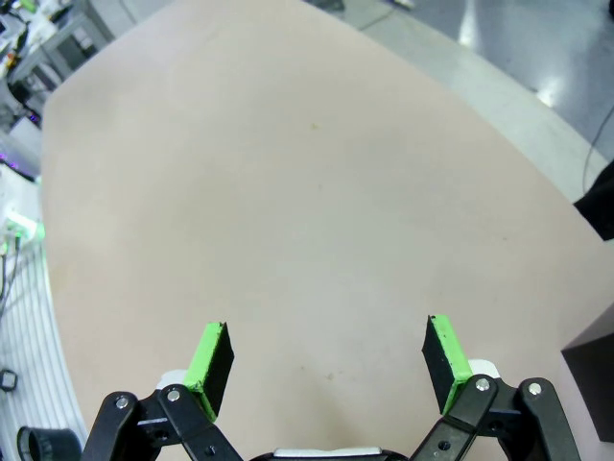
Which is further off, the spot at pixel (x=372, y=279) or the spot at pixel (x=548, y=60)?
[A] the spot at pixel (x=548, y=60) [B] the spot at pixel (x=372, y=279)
A
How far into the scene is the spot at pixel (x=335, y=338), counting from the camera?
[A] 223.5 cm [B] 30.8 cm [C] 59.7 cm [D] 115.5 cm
B
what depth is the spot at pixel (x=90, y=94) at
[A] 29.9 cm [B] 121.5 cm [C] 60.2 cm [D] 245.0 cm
C
